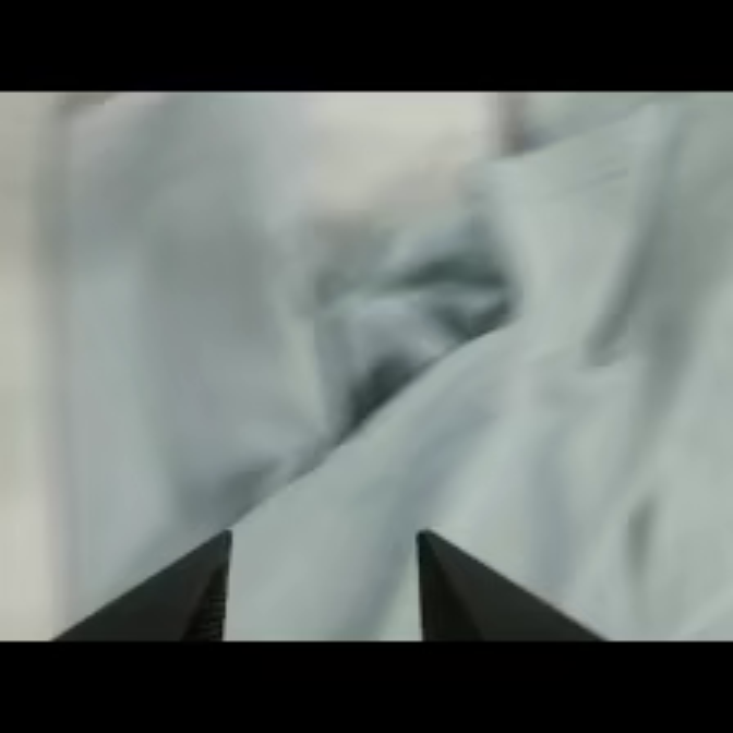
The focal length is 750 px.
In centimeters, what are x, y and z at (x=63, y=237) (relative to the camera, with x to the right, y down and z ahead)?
(-10.4, -7.0, 30.7)

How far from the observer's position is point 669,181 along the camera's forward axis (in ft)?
1.157

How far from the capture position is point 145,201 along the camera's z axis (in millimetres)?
313

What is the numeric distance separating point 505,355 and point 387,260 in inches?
2.61

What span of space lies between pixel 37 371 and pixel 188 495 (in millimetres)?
78

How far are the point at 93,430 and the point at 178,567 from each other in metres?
0.151

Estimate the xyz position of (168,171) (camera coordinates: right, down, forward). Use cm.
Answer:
(-6.3, -9.9, 31.5)

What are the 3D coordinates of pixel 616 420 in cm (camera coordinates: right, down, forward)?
(13.4, 0.6, 33.8)

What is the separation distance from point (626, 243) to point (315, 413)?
0.166 m

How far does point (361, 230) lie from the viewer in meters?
0.328

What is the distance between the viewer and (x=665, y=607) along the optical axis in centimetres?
33.0

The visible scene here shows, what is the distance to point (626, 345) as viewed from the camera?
0.344 m

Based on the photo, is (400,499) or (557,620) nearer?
(557,620)

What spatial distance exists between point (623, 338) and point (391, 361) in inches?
4.37

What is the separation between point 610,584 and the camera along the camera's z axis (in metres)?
0.328

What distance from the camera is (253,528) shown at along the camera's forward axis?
0.304 metres

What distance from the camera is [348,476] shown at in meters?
0.314

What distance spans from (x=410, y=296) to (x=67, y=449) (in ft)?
0.518

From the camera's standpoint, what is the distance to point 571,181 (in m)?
0.346

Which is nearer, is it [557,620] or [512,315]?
[557,620]

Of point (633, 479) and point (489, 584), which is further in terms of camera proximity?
point (633, 479)
